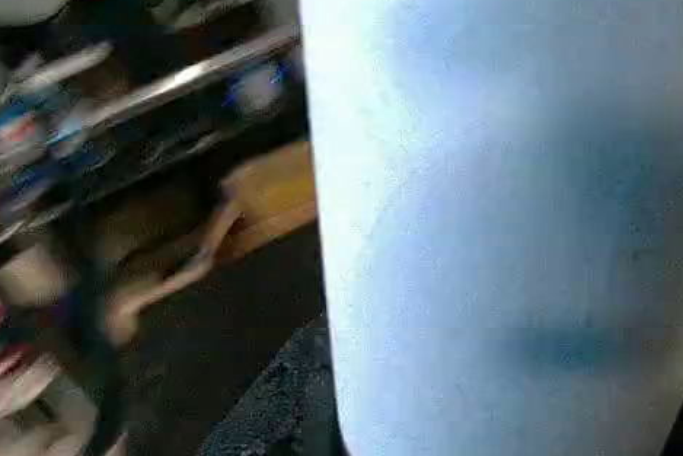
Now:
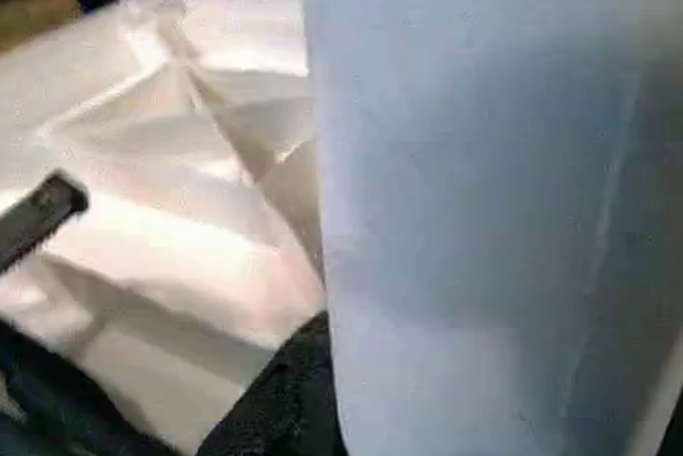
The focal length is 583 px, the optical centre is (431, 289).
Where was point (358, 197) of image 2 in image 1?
moved
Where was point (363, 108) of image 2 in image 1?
moved
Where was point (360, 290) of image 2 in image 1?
moved
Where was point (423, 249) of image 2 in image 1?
moved
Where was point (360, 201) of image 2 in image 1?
moved
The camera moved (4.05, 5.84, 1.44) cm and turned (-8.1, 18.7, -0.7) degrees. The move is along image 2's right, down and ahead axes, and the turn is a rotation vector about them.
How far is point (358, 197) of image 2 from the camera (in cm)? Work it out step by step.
In image 1: it moved, so can't triangulate
Depth ≈ 5.0 cm
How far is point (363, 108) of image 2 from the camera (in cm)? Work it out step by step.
In image 1: it moved, so can't triangulate
Depth ≈ 4.5 cm
